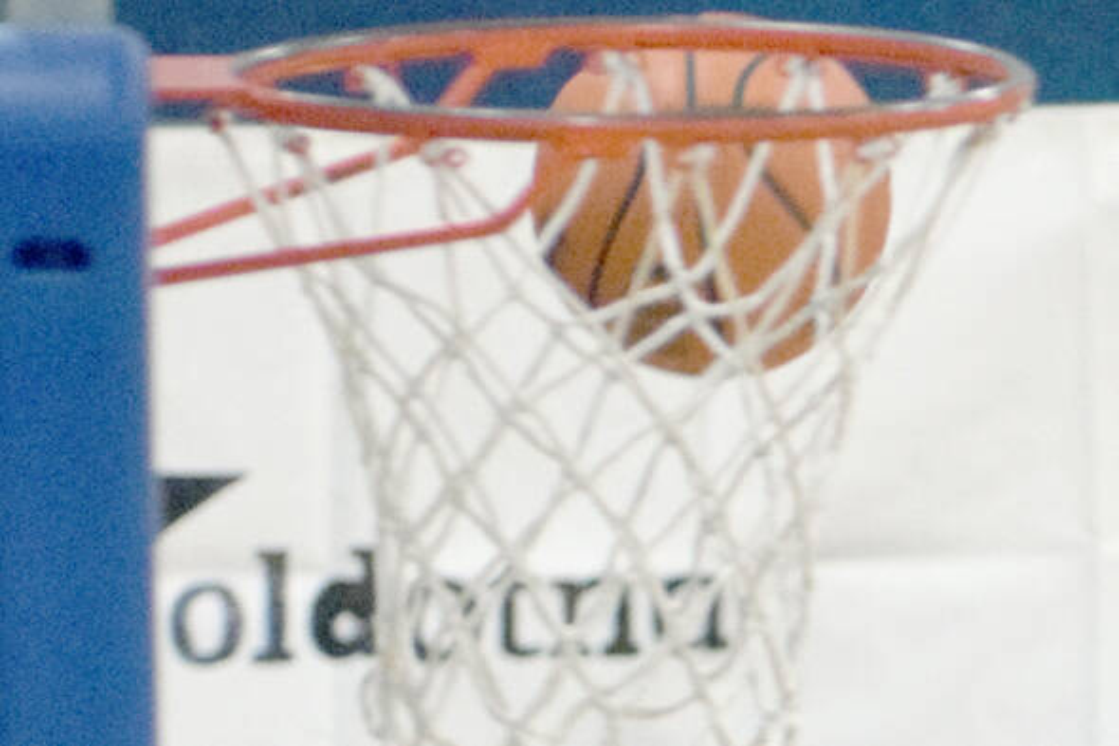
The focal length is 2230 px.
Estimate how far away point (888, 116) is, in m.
1.343
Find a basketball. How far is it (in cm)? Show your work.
Location: (755, 240)
Edges: (535, 198), (888, 217)
Span in the image = sqrt((888 - 535)^2 + (217 - 198)^2) = 354 px
Actual span: about 23.4 cm
Distance from the camera = focal length * actual span / span in the image = 2230 * 23.4 / 354 = 147.4 cm
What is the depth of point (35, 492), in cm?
108.2
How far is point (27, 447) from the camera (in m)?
1.081
